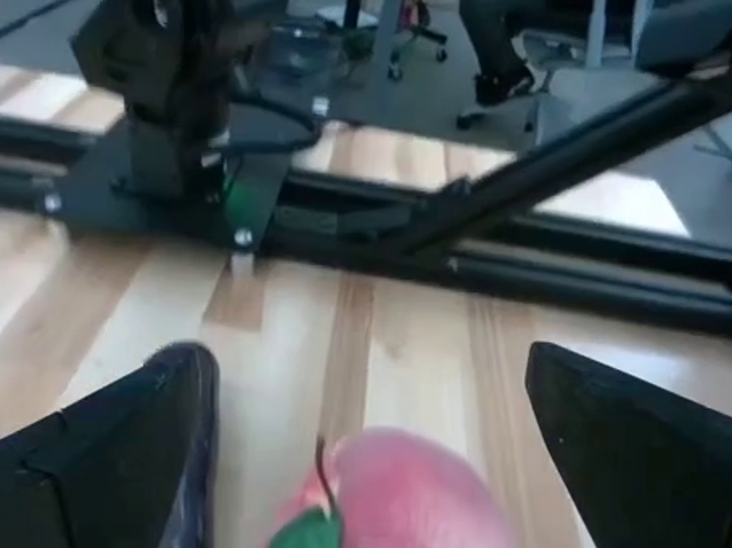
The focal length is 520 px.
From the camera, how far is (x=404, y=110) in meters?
2.485

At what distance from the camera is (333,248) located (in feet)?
0.996

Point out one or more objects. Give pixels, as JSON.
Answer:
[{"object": "pink peach", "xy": [415, 498]}]

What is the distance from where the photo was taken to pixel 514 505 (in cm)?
21.9

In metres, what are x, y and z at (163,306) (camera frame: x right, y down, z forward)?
(-0.106, 0.017, 0.263)

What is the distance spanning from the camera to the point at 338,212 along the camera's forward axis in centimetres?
33.8

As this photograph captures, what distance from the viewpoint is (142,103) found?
0.841 feet

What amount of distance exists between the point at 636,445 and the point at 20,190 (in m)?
0.337

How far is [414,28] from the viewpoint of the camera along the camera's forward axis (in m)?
3.016

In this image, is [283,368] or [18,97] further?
[18,97]

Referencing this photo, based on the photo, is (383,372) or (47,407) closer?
(47,407)

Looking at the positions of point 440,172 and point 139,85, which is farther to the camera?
point 440,172

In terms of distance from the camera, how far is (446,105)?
2.580m

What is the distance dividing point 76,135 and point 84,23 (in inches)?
5.08

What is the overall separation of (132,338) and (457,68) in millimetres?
3046

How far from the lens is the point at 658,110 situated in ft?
0.795

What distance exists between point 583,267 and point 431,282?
0.103 m

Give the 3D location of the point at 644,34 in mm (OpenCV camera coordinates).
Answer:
(87, -75, 172)
